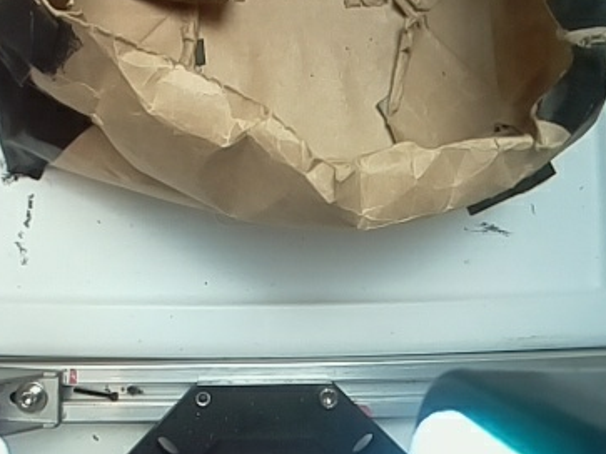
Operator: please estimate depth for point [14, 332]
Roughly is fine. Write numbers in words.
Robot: Twenty-four centimetres.
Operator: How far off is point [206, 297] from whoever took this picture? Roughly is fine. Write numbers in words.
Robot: Twenty-six centimetres.
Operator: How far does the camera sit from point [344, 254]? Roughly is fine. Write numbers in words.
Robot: Twenty-seven centimetres.
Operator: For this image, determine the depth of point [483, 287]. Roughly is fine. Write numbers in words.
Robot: Twenty-nine centimetres.
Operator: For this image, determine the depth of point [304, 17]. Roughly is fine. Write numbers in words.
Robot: Twenty-seven centimetres.
